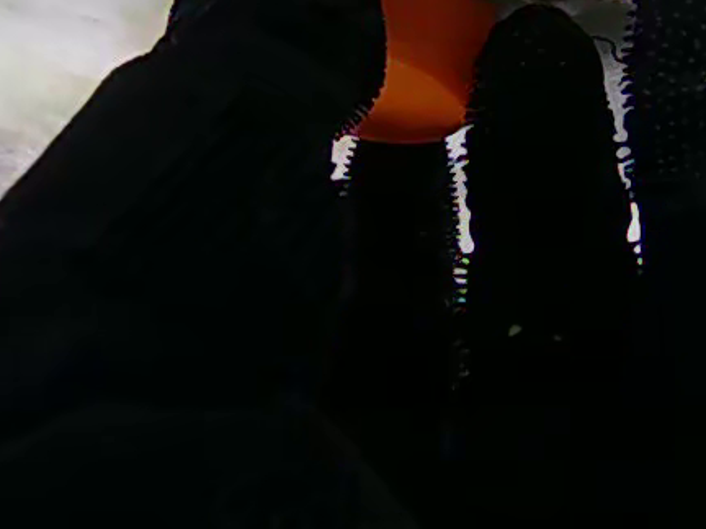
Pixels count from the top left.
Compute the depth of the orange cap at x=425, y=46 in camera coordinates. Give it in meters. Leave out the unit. 0.122
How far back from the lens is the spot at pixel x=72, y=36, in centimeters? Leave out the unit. 15.6
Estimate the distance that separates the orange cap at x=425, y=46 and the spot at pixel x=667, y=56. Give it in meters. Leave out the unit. 0.034
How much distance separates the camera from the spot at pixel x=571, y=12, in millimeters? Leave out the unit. 123
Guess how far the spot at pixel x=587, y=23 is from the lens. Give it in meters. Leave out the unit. 0.125
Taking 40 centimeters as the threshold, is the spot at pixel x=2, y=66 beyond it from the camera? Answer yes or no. no
